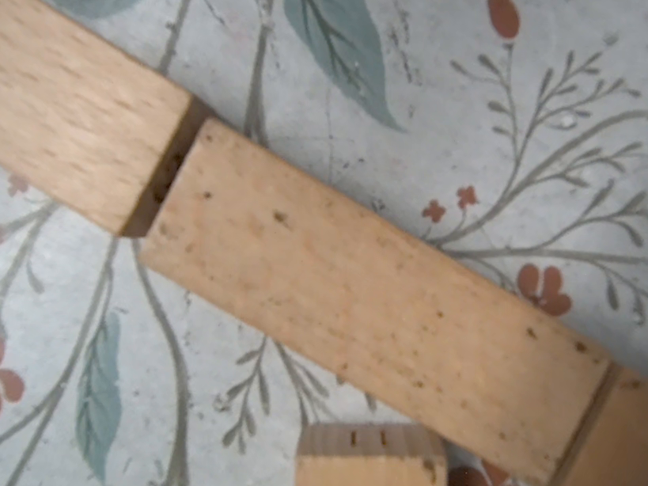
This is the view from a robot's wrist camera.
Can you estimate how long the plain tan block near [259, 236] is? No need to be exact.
Roughly 75mm.
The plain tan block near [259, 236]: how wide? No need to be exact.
Roughly 24mm.
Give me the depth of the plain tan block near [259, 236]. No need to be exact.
Roughly 85mm.
